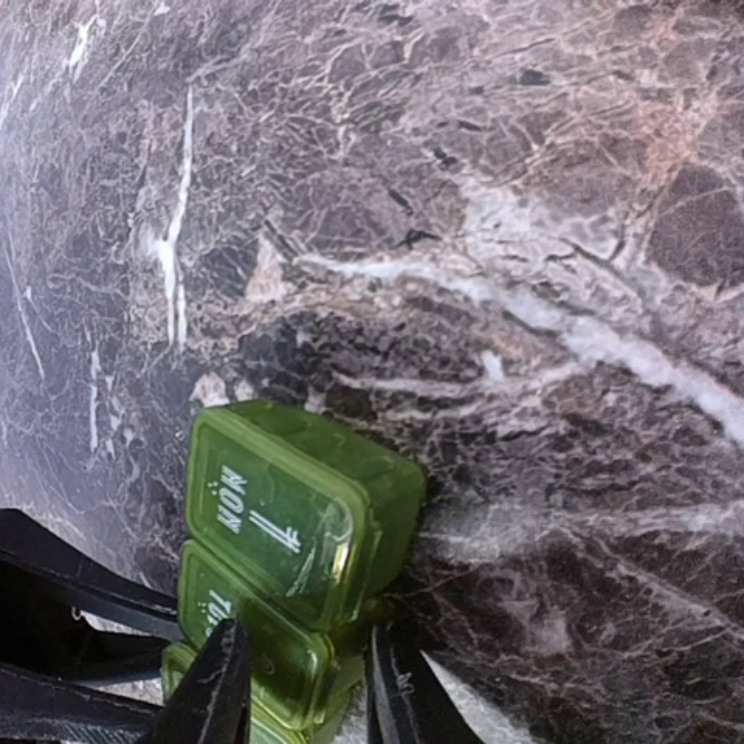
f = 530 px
As a diptych made by cutting this image in two, which panel omits the marble, right or left?
a. left
b. right
Answer: a
Should a centred tool travel away from or towards the left side of the frame to grab the marble?
a. away from
b. towards
Answer: a
